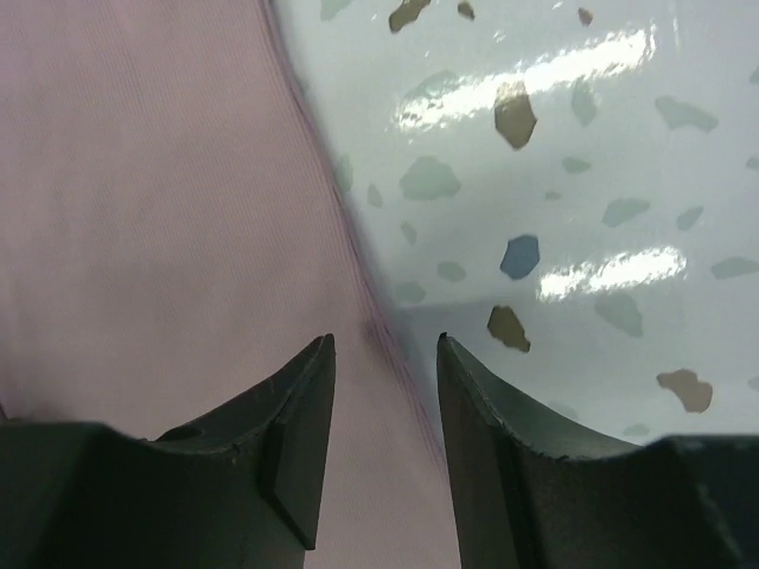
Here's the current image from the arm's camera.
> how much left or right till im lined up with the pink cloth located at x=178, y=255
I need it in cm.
left 8.2 cm
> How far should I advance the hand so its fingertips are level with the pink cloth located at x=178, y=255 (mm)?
approx. 47 mm
